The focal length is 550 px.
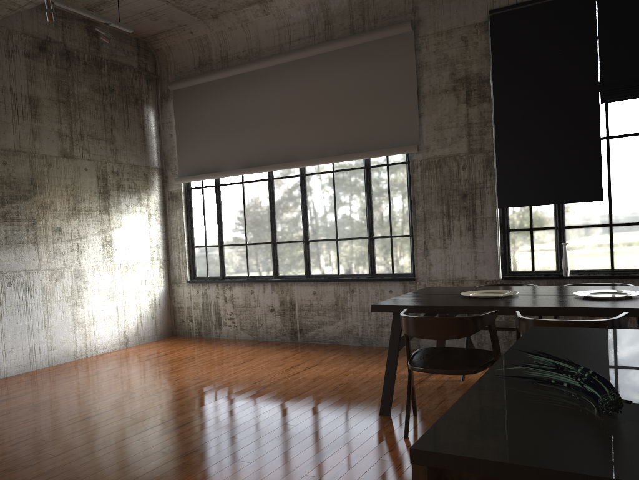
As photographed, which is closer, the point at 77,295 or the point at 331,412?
the point at 331,412

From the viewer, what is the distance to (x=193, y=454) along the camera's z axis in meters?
4.31

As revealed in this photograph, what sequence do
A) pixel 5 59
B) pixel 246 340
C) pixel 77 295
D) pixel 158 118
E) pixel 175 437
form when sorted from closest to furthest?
pixel 175 437 < pixel 5 59 < pixel 77 295 < pixel 246 340 < pixel 158 118

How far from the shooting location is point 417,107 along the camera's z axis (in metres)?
7.57

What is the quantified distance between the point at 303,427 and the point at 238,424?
2.03ft

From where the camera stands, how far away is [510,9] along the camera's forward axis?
22.8 ft

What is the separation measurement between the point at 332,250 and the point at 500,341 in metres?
2.78

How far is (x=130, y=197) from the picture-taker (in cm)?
931

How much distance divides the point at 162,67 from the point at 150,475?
790 centimetres

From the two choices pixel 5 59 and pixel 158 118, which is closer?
pixel 5 59

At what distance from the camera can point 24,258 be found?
767 cm

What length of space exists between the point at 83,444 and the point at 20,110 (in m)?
5.20

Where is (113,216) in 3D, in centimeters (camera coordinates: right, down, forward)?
(-336, -67, 900)

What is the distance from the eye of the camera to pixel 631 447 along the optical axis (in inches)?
34.6

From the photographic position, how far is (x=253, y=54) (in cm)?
891

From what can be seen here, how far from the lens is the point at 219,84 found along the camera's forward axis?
30.2ft

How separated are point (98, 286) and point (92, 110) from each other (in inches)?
109

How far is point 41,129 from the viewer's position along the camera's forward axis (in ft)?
26.1

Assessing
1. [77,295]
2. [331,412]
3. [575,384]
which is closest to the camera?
[575,384]

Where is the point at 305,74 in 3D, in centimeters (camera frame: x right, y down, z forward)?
(-21, -277, 838)

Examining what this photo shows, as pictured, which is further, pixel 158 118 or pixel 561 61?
pixel 158 118

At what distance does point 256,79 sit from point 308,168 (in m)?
1.70

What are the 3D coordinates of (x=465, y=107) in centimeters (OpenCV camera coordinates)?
(192, -198, 728)
